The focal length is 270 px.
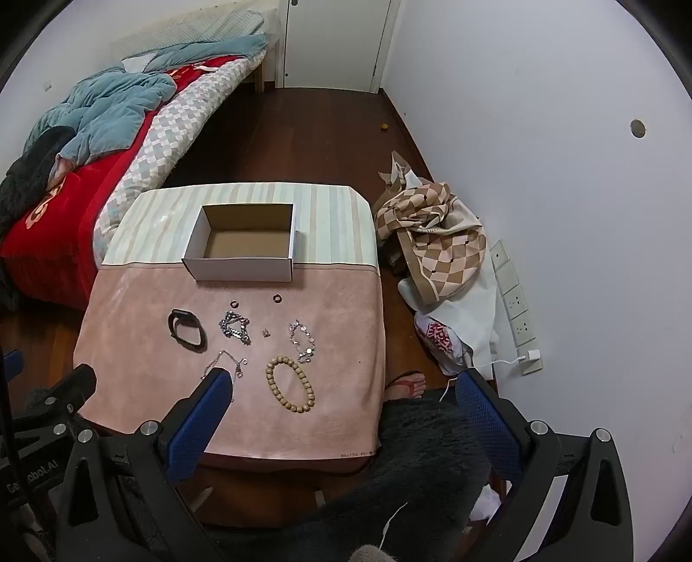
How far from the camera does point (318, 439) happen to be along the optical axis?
33.9 cm

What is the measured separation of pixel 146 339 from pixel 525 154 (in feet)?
3.442

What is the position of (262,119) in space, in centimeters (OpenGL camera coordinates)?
(-55.6, 119.0, -148.0)

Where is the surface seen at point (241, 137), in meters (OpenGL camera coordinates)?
(-0.629, 0.964, -1.353)

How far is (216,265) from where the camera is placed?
386 millimetres

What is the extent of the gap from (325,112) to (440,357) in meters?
1.787

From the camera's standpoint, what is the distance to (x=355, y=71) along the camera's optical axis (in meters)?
1.735

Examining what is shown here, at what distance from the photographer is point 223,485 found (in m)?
0.594

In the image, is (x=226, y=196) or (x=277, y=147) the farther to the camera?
(x=277, y=147)

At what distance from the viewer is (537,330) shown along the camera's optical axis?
0.612m

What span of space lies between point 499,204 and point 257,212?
77.0 cm

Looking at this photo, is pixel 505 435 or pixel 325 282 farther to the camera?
pixel 325 282

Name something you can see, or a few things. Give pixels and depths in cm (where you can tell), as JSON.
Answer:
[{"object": "tiny earring", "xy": [265, 332], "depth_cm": 39.9}, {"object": "small cloth-covered table", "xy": [139, 329], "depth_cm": 36.3}, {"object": "pearl bracelet", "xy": [303, 342]}, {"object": "silver chain bracelet", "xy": [235, 327]}, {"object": "black watch band", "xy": [187, 331]}, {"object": "thin necklace", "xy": [225, 361]}]

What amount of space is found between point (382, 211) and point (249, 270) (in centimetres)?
61.0

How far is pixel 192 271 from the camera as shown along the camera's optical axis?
0.395 meters

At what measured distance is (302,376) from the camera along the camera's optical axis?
375 mm

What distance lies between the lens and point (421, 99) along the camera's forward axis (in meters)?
1.228

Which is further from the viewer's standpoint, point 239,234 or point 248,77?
point 248,77
